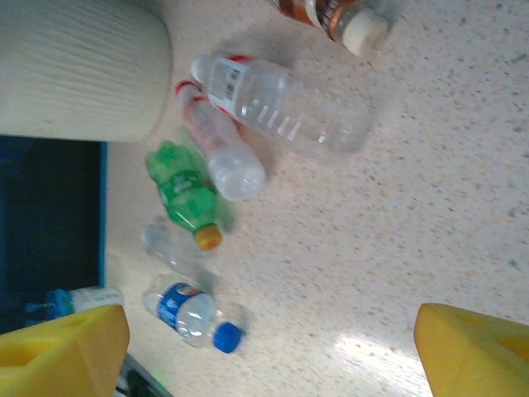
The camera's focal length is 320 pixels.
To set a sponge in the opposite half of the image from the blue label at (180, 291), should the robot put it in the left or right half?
Right.
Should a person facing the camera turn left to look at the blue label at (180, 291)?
No.
